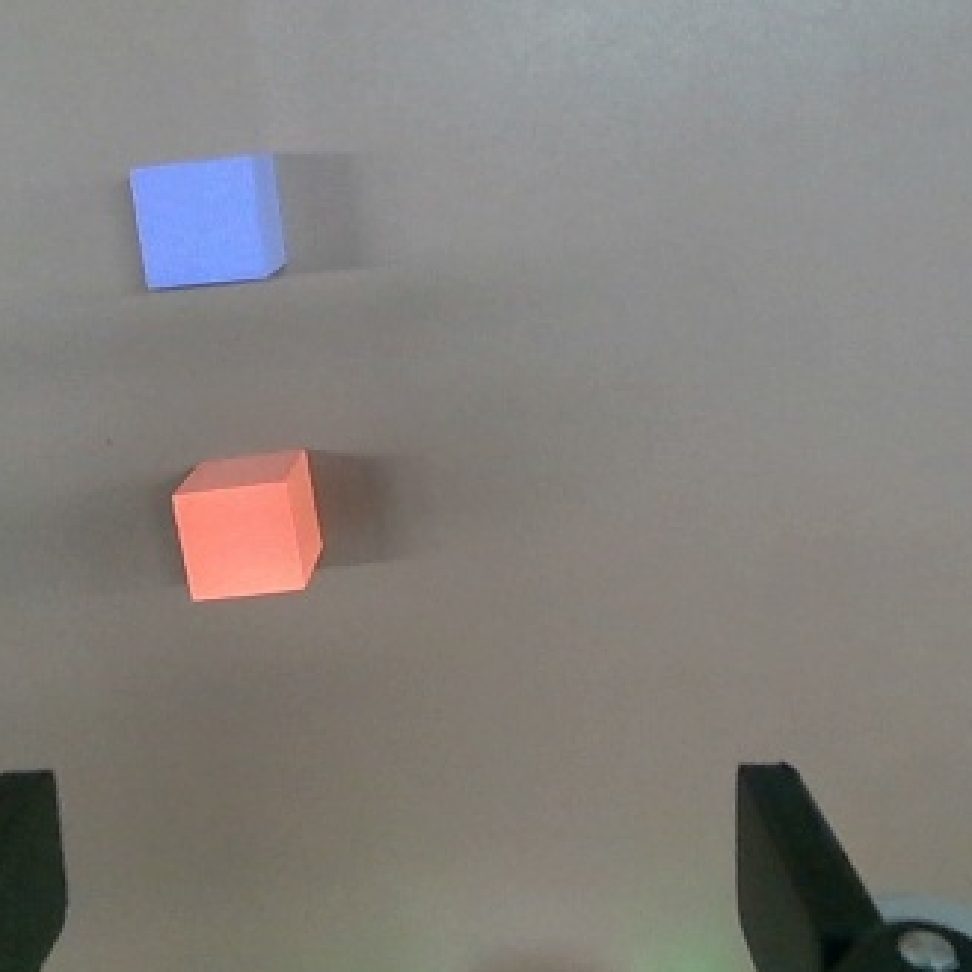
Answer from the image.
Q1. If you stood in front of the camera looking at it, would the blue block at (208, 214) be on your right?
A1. yes

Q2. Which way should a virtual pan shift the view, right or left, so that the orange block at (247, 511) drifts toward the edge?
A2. right

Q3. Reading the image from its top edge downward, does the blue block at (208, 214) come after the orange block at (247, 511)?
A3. no

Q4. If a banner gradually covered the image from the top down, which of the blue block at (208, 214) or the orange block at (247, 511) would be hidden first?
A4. the blue block

